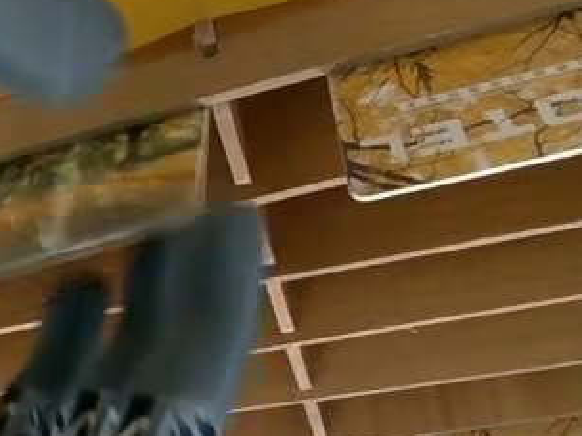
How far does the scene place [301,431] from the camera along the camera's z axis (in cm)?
26.3

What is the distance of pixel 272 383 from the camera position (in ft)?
0.797

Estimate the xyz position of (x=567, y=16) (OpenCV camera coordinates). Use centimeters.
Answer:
(5.0, -3.7, 17.0)

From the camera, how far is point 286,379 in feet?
0.795

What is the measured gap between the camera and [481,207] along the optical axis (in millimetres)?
206

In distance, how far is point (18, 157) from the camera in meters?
0.178

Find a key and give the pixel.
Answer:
[71, 199]

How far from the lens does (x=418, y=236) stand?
0.674 ft

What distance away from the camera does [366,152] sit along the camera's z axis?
0.155m

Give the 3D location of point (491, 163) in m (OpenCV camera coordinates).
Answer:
(0.032, -0.009, 0.149)

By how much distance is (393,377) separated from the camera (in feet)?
0.789
